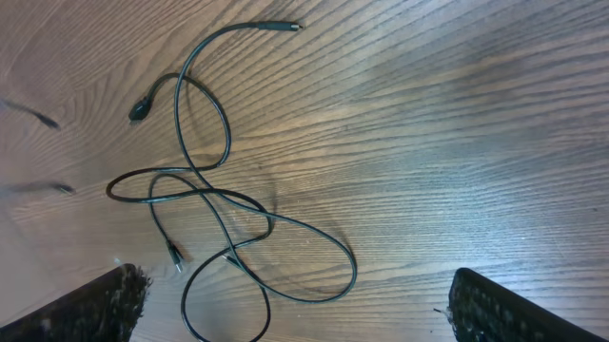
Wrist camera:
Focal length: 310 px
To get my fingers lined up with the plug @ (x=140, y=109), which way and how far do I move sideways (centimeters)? Approximately 19.3 cm to the left.
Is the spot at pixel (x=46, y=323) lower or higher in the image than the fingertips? In the image, the spot at pixel (x=46, y=323) appears lower than the fingertips.
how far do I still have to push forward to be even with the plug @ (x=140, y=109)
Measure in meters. Looks like 0.287 m.
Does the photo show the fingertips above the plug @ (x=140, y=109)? No.
